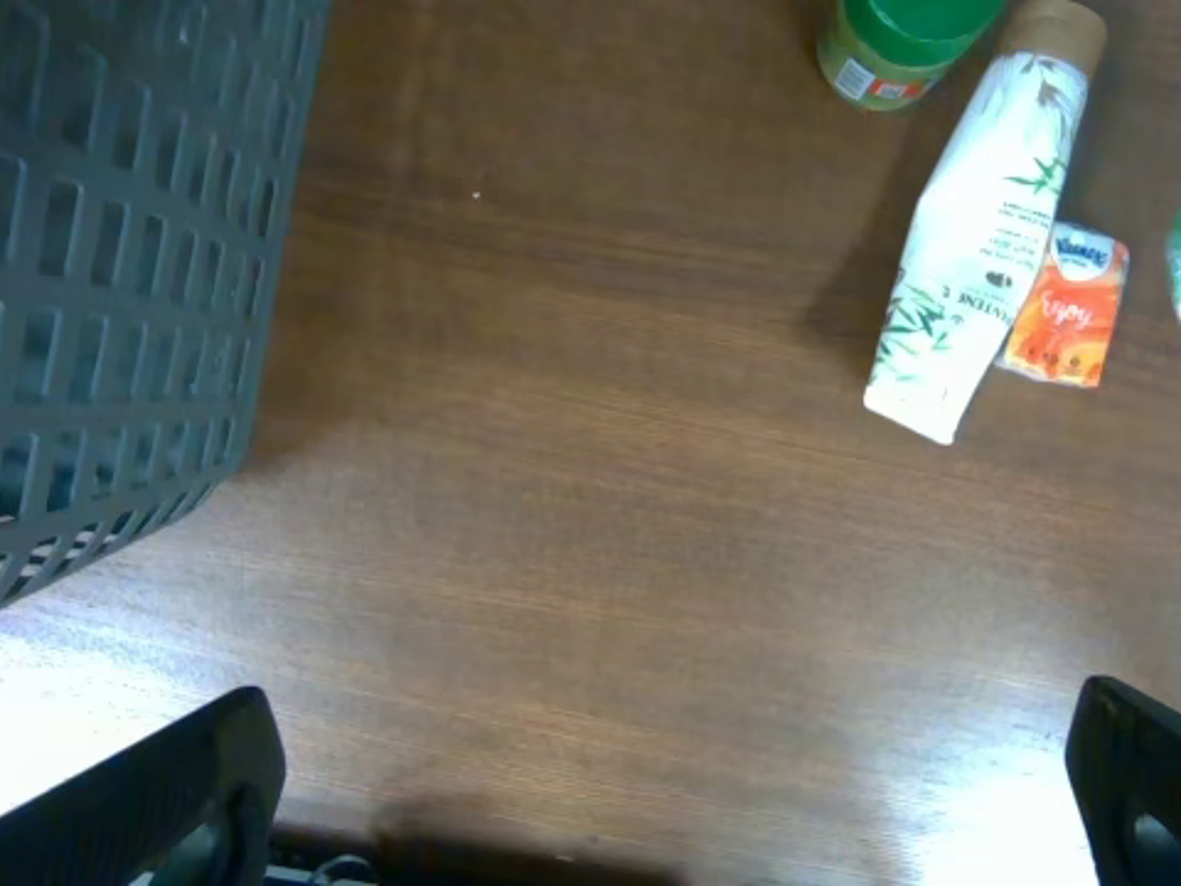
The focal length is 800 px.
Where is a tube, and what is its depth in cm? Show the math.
Pixel: (992, 193)
Edge pixels: (924, 195), (1050, 237)
Size in the image = √((1050 - 924)² + (237 - 195)²) = 133 px
Physical size ≈ 6.4 cm
Distance from the camera = focal length · physical size / size in the image = 800 · 6.4 / 133 = 38.5 cm
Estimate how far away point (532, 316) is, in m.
0.414
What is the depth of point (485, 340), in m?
0.414
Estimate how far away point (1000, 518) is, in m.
0.430
